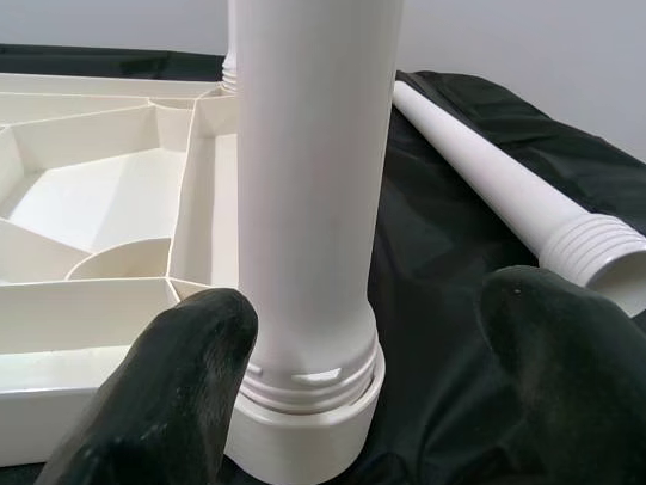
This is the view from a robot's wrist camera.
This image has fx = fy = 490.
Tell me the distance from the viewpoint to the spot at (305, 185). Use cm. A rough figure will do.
12 cm
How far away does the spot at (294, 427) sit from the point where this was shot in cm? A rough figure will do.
15 cm
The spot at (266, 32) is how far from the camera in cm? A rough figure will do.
10 cm
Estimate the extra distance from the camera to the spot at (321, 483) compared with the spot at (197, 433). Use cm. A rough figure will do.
10 cm
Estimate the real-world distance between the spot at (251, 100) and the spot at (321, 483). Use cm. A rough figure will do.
13 cm
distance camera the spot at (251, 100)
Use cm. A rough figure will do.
11 cm
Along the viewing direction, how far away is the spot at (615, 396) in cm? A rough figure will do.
6 cm
